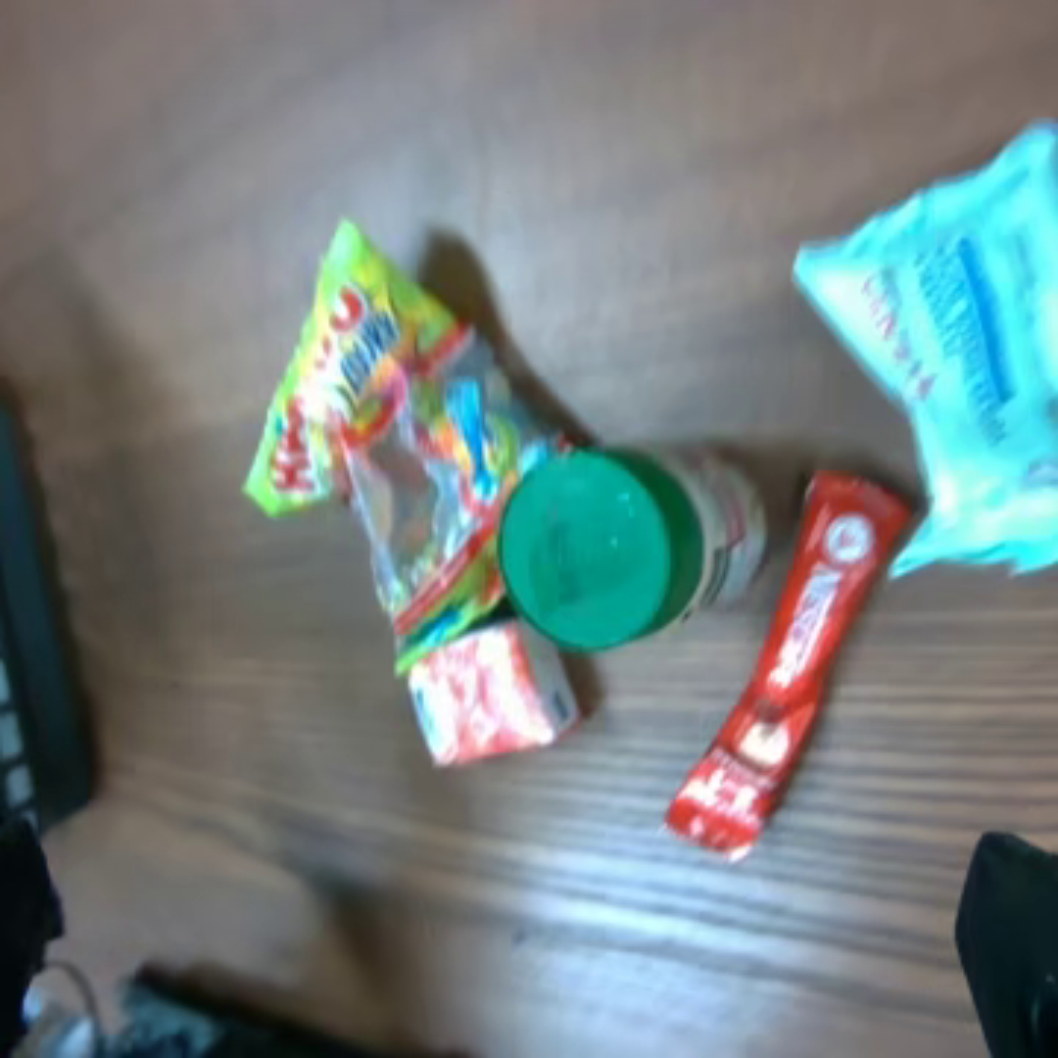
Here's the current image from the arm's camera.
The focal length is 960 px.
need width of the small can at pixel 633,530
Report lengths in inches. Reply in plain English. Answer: A grasp on the small can at pixel 633,530 requires a jaw opening of about 2.3 inches.
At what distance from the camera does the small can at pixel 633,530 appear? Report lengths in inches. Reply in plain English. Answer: Looking through the camera, the small can at pixel 633,530 is about 11.6 inches away.
